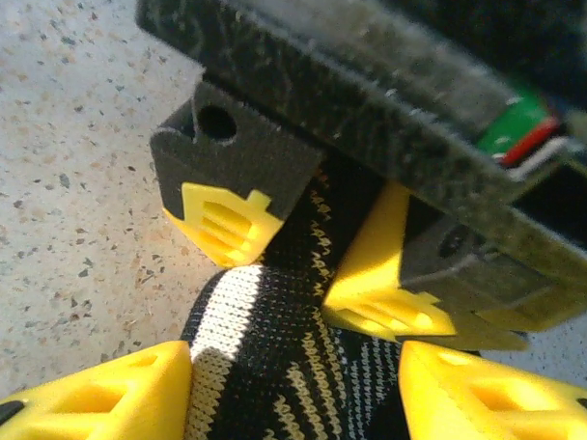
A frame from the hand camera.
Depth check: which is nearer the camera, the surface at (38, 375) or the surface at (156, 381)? the surface at (156, 381)
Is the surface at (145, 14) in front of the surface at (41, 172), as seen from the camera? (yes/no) yes
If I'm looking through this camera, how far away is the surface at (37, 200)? ~0.112 metres
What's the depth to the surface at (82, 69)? ~0.124 metres
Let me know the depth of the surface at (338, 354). ~0.106 metres
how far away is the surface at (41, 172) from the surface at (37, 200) ~0.009 metres
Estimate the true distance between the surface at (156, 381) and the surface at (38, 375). ~0.060 metres
